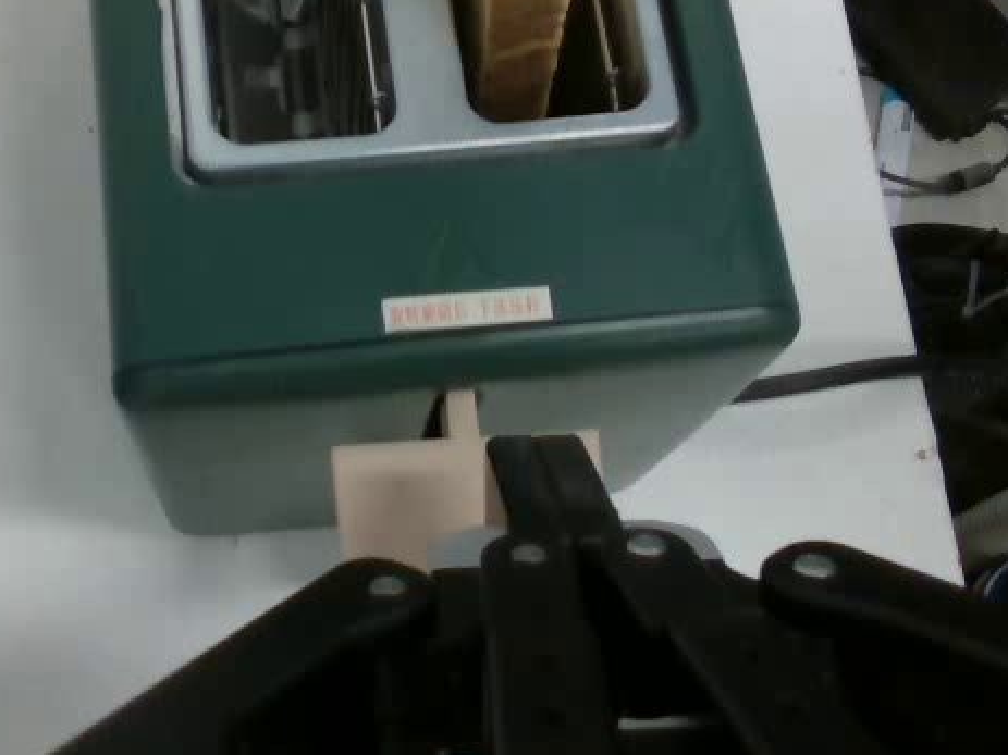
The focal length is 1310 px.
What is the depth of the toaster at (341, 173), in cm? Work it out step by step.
True span ≈ 12.1 cm
Edge pixels: (103, 188), (759, 147)
Span in pixels = √((759 - 103)² + (188 - 147)²) = 657 px
Distance = focal length · true span / span in pixels = 1310 · 12.1 / 657 = 24.1 cm
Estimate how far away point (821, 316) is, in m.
0.403
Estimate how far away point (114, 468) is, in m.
0.385
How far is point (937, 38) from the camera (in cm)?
104.0
